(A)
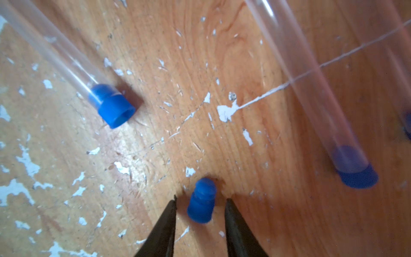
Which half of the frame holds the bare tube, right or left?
right
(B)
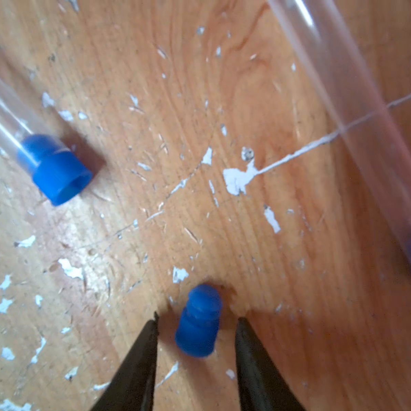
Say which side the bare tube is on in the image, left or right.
right
